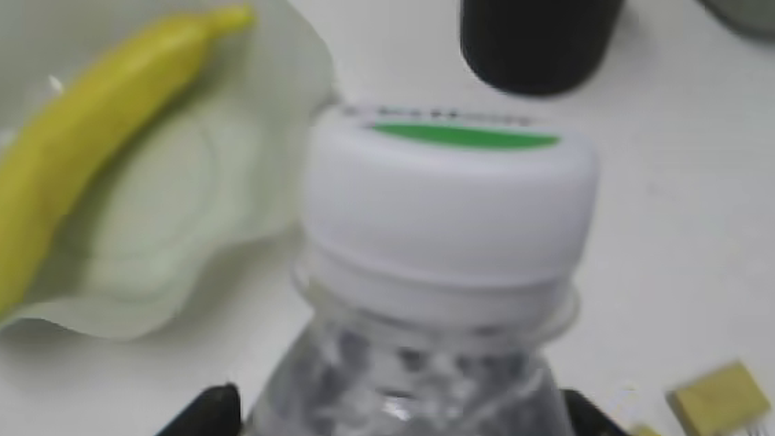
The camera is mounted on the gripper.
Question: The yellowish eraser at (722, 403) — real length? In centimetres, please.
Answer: 3.3

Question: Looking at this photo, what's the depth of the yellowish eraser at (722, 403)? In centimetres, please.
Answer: 26.5

